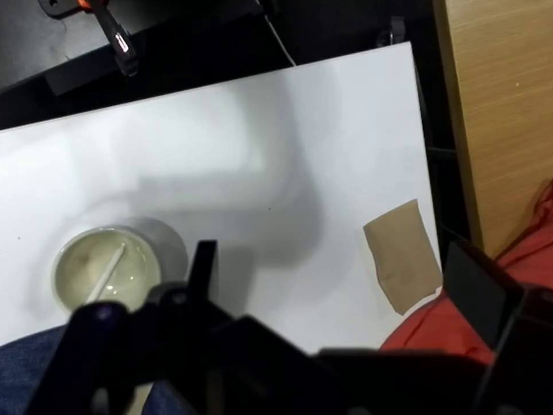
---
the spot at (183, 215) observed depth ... 58.7 cm
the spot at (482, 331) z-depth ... 13.8 cm
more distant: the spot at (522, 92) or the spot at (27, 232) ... the spot at (522, 92)
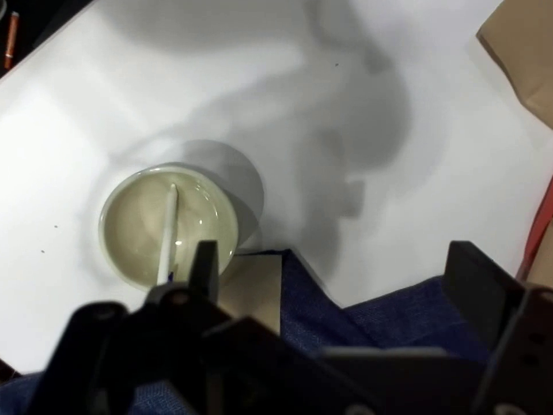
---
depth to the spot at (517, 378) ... 8.0 cm
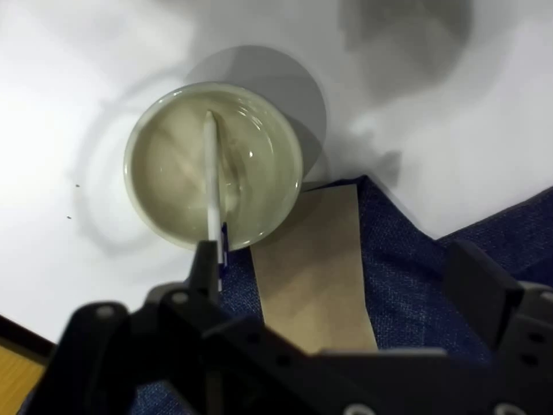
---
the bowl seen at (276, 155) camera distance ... 32.4 cm
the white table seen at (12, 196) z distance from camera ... 33.9 cm
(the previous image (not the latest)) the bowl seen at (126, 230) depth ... 39.5 cm
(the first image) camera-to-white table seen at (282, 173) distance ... 62.0 cm
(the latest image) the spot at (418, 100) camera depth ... 37.7 cm
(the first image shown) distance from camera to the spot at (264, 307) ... 65.6 cm
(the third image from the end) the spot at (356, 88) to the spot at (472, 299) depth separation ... 48.5 cm
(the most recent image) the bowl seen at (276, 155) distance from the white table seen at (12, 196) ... 22.1 cm
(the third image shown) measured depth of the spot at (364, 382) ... 8.7 cm
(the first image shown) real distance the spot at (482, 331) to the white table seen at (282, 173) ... 49.3 cm
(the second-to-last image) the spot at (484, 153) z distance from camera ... 51.9 cm
